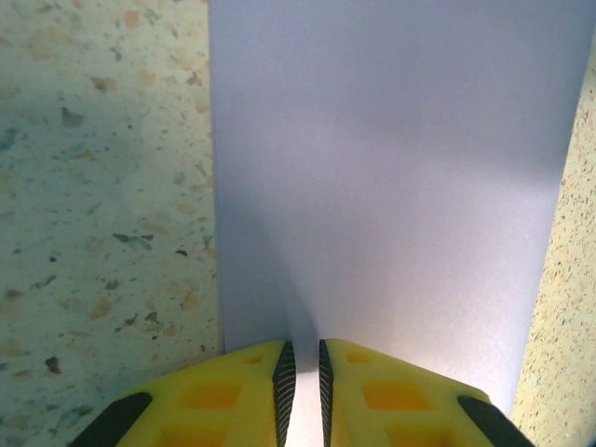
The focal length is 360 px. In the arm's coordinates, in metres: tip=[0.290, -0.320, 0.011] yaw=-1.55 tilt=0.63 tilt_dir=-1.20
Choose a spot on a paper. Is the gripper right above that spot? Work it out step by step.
Paper: pixel (391, 168)
Going straight down, the gripper lands at: (299, 353)
Gap right in the image ≈ 0.028 m
Gap up in the image ≈ 0.046 m
Image right, in the arm's axes = (cos(yaw), sin(yaw)) = (cos(-1.55), sin(-1.55)) = (0.021, -1.000)
Image up, in the arm's axes = (-sin(yaw), cos(yaw)) = (1.000, 0.021)
Move = gap right × image right + gap up × image up = 0.028 × (0.021, -1.000) + 0.046 × (1.000, 0.021) = (0.047, -0.027) m
Target = tip + move = (0.290, -0.320) + (0.047, -0.027) = (0.337, -0.347) m
Distance to move = √(0.047² + (-0.027)²) = 0.054 m
Lined up (within 0.02 m)? 0.054 ≥ 0.02, so no
